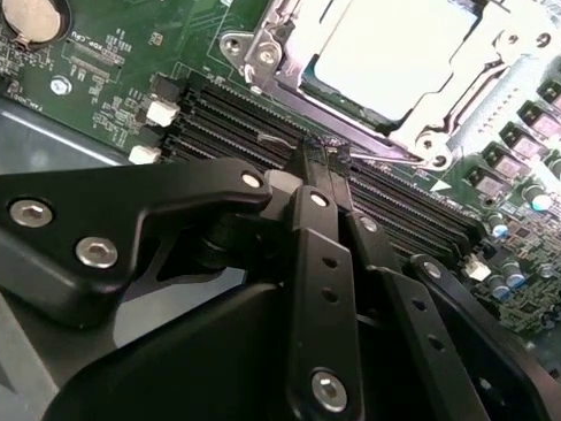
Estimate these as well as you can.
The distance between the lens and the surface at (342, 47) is 0.15 m.
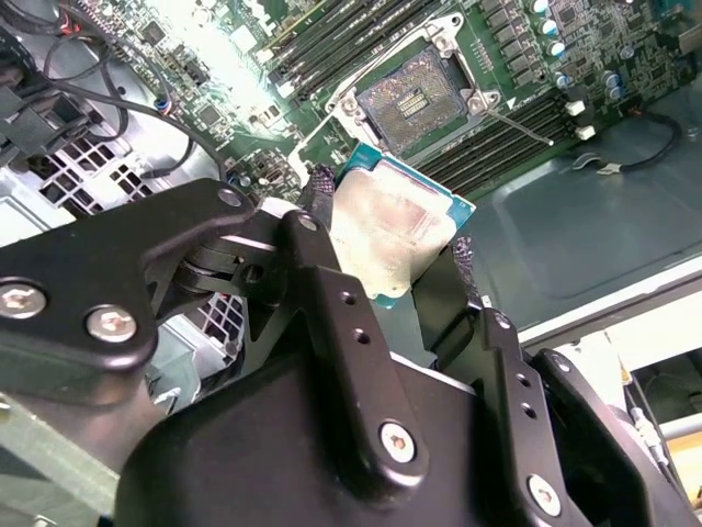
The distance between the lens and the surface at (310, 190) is 0.14 m.
